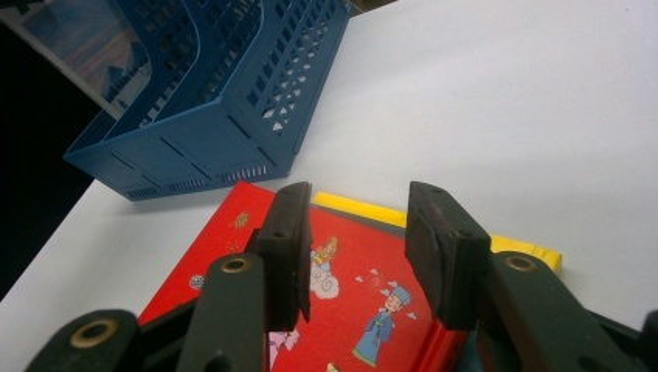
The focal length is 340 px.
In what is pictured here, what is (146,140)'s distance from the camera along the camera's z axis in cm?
29.4

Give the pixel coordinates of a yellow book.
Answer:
(365, 210)

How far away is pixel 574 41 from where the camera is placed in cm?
22.9

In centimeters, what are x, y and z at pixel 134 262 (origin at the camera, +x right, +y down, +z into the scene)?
(-19.4, 7.6, 33.5)

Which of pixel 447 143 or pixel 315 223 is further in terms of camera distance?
pixel 447 143

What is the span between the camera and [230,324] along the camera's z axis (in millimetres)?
53

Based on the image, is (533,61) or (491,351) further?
(533,61)

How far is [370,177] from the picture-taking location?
0.247 meters

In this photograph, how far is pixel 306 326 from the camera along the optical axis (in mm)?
148

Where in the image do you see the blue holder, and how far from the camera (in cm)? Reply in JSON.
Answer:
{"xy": [210, 132], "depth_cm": 26.6}

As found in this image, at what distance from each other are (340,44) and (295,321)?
37.3 cm

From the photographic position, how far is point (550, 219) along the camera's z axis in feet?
0.557

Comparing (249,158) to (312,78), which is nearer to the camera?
(249,158)

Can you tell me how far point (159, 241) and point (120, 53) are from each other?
0.690 ft

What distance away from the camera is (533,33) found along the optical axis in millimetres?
252

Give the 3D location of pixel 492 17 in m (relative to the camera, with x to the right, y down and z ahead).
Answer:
(0.141, -0.145, 0.287)

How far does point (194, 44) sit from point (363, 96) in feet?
0.817

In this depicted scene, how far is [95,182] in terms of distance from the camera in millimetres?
522

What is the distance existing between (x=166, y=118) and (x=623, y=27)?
1.069 ft
